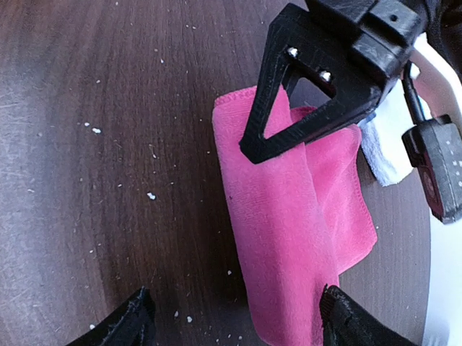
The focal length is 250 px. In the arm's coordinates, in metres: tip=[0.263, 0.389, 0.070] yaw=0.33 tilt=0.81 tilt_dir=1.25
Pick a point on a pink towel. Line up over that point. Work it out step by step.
Pink towel: at (302, 223)
Going straight down, the gripper lands at: (188, 276)
Gap right in the image ≈ 0.040 m
Gap up in the image ≈ 0.033 m
Image right, in the arm's axes = (cos(yaw), sin(yaw)) = (cos(0.33), sin(0.33)) = (0.946, 0.324)
Image up, in the arm's axes = (-sin(yaw), cos(yaw)) = (-0.324, 0.946)
Move = gap right × image right + gap up × image up = 0.040 × (0.946, 0.324) + 0.033 × (-0.324, 0.946) = (0.027, 0.044) m
Target = tip + move = (0.263, 0.389) + (0.027, 0.044) = (0.290, 0.433) m
Length of the move = √(0.027² + 0.044²) = 0.052 m
Lined up to begin with (within 0.02 m)? 0.052 ≥ 0.02, so no
